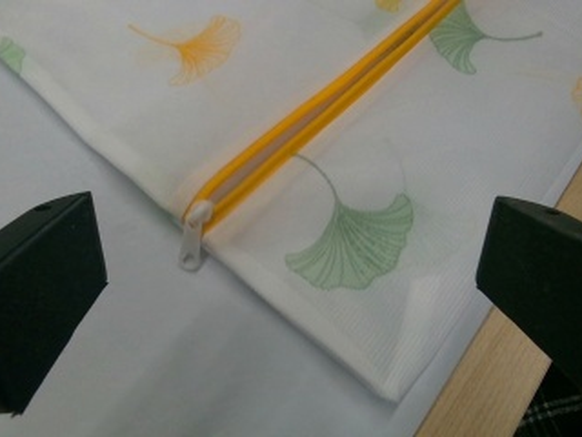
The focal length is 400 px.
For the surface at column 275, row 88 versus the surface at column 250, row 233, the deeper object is the surface at column 275, row 88.
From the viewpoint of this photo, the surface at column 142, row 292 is 14.3 cm away.
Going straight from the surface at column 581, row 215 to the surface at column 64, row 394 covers 21.0 cm.
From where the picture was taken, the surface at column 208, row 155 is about 17.1 cm away.
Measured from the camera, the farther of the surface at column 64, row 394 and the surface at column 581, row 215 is the surface at column 581, row 215.
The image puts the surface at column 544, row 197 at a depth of 17.4 cm.
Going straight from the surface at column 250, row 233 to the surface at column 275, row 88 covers 7.9 cm.
